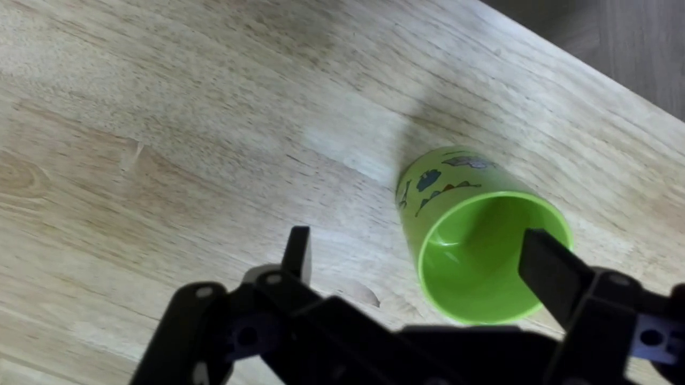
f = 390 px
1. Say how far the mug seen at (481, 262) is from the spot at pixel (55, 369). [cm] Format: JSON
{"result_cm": 39.1}
